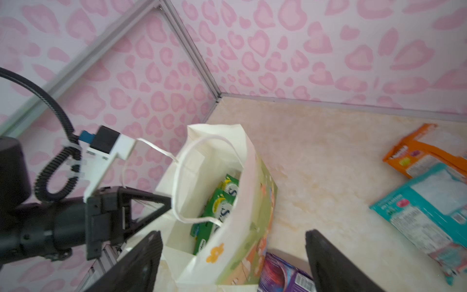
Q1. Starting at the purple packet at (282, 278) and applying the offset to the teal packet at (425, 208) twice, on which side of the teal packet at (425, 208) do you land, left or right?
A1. Right.

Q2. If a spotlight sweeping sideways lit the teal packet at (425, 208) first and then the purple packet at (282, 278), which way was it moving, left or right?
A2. Left.

